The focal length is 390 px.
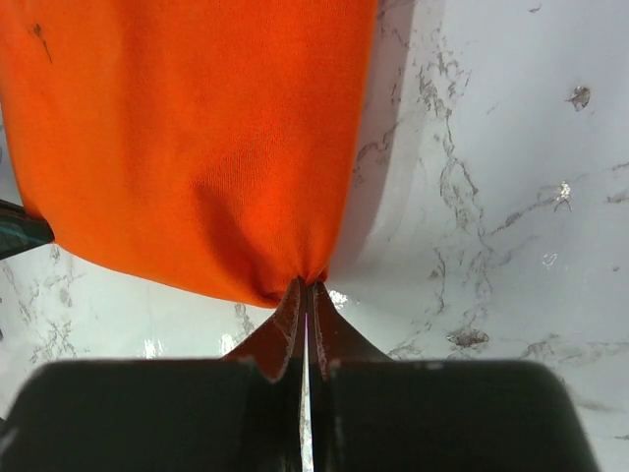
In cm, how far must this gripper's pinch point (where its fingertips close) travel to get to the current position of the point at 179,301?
8.6

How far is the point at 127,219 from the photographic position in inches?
6.99

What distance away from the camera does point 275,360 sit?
7.6cm

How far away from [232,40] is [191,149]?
0.143 ft

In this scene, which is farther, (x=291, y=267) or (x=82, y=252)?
(x=82, y=252)

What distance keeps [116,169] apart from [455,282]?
0.149m

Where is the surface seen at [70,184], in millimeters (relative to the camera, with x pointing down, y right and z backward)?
(-26, -121, -190)

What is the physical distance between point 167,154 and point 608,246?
157mm

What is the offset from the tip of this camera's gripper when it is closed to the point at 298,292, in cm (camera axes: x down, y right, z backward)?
(-0.2, -0.3, 1.9)

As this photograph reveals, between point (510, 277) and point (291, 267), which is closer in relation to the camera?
point (510, 277)

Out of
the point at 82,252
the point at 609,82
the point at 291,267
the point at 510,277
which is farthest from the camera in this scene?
the point at 82,252

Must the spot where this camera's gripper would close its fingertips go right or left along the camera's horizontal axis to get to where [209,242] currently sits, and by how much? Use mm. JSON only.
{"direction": "left", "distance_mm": 39}

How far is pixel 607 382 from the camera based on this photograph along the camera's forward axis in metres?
0.120

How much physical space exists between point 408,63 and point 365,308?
0.089 metres

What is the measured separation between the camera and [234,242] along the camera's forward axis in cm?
15.3

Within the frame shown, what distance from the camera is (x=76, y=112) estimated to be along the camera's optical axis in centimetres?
17.1

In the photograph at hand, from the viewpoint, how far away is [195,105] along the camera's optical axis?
147 mm

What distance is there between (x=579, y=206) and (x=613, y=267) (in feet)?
0.068

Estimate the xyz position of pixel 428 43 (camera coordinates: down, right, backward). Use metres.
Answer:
(-0.060, 0.036, -0.118)

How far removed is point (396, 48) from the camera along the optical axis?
12.2 cm

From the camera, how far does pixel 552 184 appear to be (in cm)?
11.3

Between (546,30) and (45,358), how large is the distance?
35.2 centimetres

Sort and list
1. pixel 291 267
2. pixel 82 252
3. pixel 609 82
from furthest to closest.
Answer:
pixel 82 252 > pixel 291 267 > pixel 609 82

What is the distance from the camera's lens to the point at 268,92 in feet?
0.430

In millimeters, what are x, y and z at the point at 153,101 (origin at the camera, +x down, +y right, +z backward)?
(-54, -64, -154)

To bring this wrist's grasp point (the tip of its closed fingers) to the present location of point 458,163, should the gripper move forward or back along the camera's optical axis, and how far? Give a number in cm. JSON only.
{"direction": "back", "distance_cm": 2.6}

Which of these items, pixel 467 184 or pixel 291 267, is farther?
pixel 291 267
